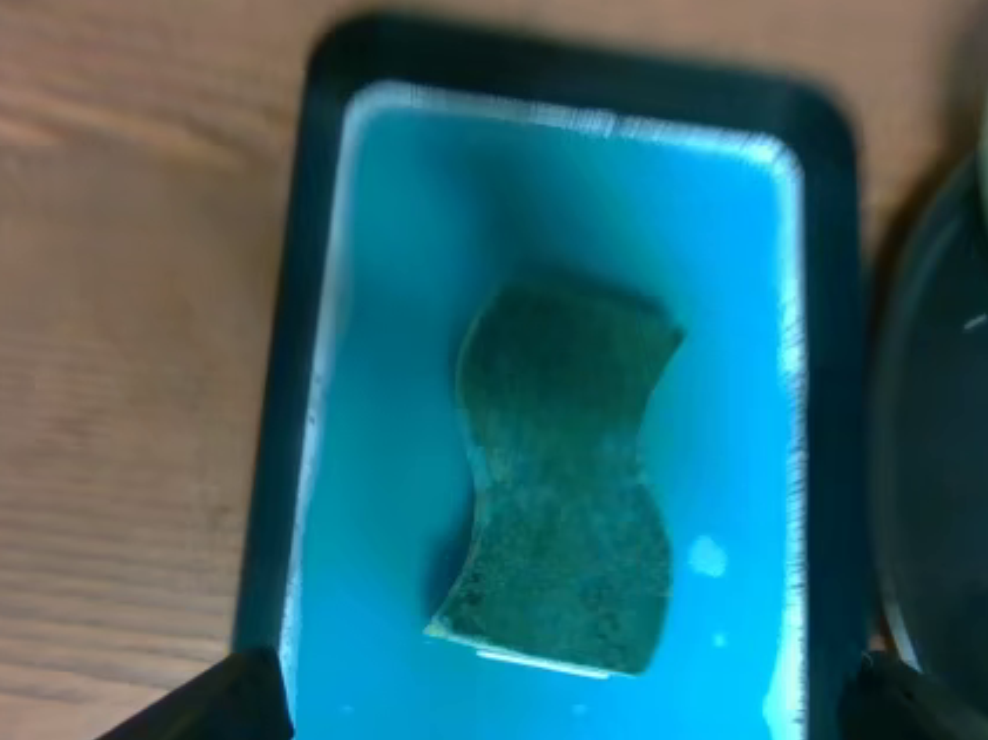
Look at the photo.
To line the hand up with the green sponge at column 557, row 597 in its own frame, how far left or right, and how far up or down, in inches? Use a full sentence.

Aligning the claw with the green sponge at column 557, row 597 in gripper coordinates takes 0.1 inches left and 3.0 inches down.

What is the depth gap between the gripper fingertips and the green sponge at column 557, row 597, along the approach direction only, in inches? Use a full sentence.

Only counting the approach direction, the green sponge at column 557, row 597 is forward of the fingertip plane by 4.4 inches.

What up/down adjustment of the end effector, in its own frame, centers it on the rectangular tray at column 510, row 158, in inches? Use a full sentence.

The up/down move of the end effector in its own frame that lines it up with the rectangular tray at column 510, row 158 is 1.4 inches up.

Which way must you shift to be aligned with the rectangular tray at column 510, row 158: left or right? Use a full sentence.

Aligning the TCP with the rectangular tray at column 510, row 158 requires a shift to the left.

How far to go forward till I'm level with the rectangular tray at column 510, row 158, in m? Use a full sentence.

The forward offset of the rectangular tray at column 510, row 158 from the gripper's fingertips along the approach axis is 0.223 meters.

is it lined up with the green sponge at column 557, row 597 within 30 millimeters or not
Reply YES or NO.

NO

